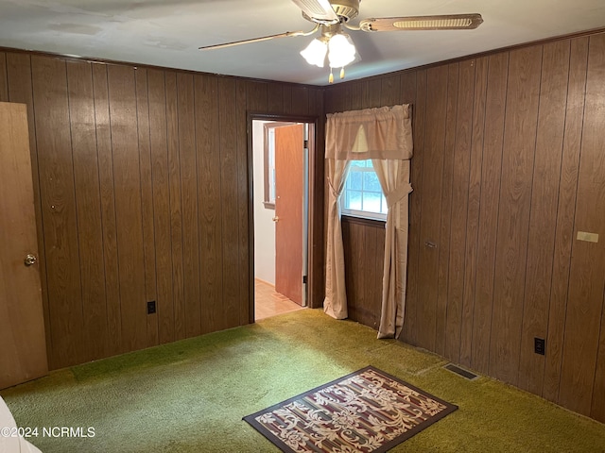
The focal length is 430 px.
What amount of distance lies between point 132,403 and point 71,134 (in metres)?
1.91

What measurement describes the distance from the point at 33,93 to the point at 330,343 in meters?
2.92

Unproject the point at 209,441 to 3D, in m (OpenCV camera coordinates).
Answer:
(-0.52, 1.20, 2.42)

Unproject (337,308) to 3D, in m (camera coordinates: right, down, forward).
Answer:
(0.35, 0.81, 4.30)

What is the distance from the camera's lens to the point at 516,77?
9.30 feet

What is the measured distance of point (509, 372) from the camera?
9.96ft

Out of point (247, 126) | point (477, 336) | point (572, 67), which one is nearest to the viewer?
point (572, 67)

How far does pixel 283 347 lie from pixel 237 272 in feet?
2.76

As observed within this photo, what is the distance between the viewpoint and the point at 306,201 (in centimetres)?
452

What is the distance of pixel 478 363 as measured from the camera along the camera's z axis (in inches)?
127

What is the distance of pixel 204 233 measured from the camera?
3.81 metres

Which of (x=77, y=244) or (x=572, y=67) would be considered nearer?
(x=572, y=67)

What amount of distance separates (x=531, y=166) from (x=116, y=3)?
2557 millimetres

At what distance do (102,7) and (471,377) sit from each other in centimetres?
323

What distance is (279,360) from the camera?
11.2 feet

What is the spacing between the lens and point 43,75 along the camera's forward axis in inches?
117

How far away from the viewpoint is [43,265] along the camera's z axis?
10.2 feet

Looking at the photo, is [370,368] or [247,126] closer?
[370,368]

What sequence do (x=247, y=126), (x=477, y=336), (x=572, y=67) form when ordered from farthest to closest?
(x=247, y=126), (x=477, y=336), (x=572, y=67)

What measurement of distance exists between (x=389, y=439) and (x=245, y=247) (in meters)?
2.16

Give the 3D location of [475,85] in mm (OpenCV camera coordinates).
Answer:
(1218, -998, 3070)

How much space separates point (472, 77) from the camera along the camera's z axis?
10.1 feet

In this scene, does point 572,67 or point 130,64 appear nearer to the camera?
point 572,67
